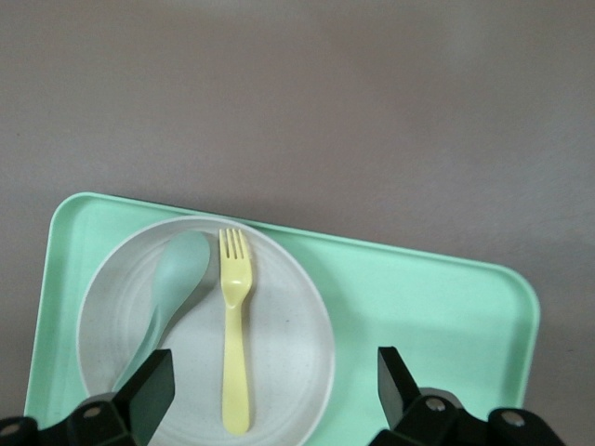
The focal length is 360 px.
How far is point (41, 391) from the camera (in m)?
0.298
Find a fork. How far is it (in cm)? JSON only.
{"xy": [236, 267], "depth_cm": 27.3}
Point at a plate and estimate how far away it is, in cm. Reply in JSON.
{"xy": [288, 338], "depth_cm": 27.5}
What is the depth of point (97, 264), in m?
0.297
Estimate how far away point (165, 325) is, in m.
0.278
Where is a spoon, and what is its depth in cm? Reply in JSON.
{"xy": [182, 264], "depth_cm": 26.0}
